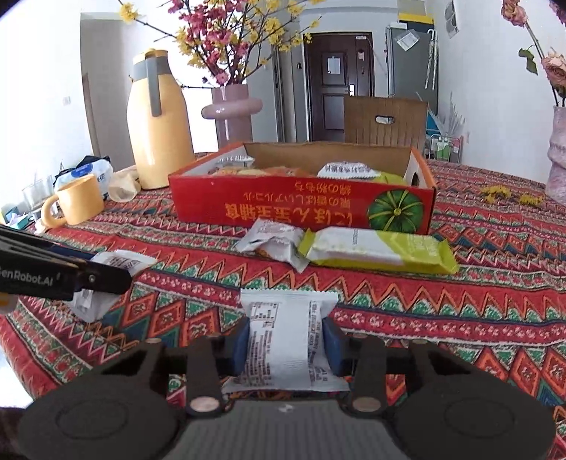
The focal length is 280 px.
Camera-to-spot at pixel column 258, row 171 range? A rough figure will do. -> 35 cm
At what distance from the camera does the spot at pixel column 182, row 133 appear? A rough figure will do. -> 54 cm
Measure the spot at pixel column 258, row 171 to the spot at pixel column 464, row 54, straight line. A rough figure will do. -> 210 cm
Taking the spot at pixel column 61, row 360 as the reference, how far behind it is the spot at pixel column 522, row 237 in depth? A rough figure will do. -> 12 cm
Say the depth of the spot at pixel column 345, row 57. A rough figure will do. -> 398 cm
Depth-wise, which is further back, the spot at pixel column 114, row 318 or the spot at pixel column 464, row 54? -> The spot at pixel column 464, row 54
